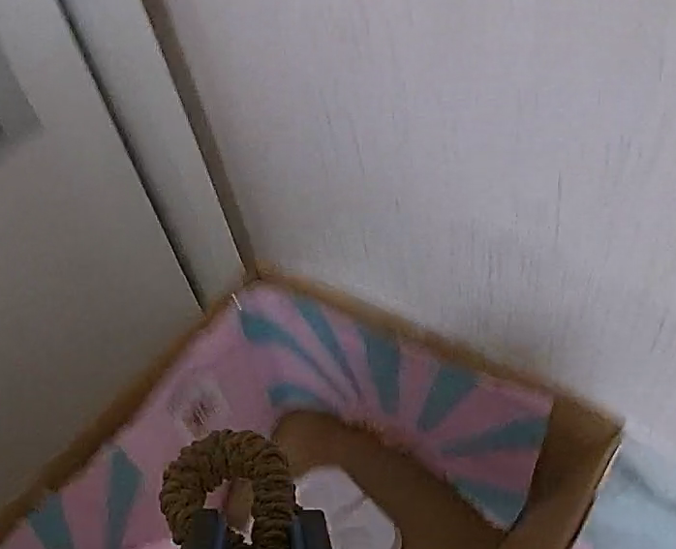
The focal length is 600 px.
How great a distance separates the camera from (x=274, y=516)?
0.107 m

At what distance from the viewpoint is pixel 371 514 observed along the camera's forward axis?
0.805 ft

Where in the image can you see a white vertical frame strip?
(110,38)

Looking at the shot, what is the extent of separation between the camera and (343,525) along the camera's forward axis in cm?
24.4

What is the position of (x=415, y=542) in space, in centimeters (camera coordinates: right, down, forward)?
(3.7, 11.5, 24.2)

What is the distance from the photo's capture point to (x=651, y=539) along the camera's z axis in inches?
8.75

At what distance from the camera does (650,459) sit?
246mm

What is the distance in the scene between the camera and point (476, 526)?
0.797 feet

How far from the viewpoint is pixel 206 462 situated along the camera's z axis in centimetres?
12.0

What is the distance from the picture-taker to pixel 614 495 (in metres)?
0.242

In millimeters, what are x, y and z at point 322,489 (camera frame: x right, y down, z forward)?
(-6, 97, 259)
